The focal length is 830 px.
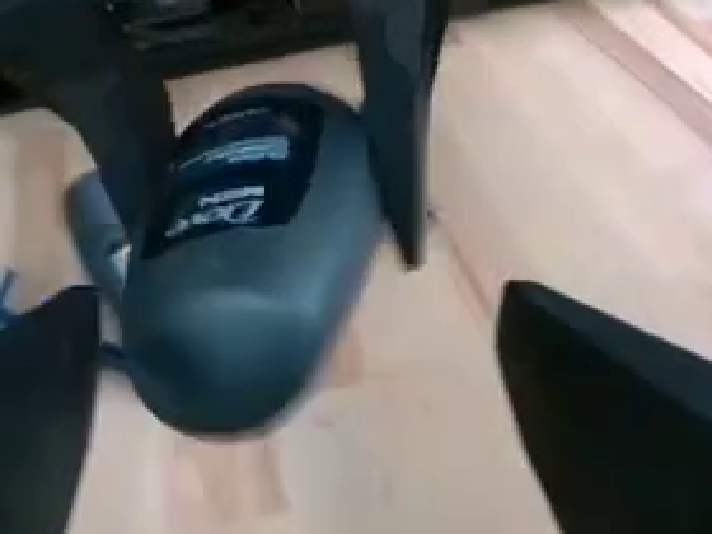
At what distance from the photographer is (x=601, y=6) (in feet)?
1.823

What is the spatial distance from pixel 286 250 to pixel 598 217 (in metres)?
0.308

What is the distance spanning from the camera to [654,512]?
0.269 feet

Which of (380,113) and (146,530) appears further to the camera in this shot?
(146,530)

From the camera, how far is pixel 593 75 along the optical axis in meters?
0.491

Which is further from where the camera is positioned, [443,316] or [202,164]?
[443,316]

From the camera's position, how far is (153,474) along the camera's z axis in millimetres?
308

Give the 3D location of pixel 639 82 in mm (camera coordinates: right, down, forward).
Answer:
(158, -105, 482)

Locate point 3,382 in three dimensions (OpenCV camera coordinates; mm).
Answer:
(-32, 11, 74)

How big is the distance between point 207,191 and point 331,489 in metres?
0.193

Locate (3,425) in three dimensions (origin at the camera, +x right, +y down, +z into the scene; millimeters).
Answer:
(-31, 14, 70)

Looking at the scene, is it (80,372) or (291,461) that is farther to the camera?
(291,461)

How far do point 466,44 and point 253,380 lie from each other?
0.462 m

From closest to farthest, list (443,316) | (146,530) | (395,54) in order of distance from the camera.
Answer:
1. (395,54)
2. (146,530)
3. (443,316)

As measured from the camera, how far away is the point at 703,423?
2.94 inches

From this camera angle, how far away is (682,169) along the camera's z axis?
420 mm

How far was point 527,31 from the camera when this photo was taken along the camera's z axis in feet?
1.764

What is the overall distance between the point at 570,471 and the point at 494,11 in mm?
512

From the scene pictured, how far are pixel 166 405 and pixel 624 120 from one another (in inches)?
15.50

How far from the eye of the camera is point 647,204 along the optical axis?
1.321 feet

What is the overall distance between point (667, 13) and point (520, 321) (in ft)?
1.624

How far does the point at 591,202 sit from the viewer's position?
407 millimetres

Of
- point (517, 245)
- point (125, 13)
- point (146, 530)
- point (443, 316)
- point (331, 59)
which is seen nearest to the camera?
point (125, 13)
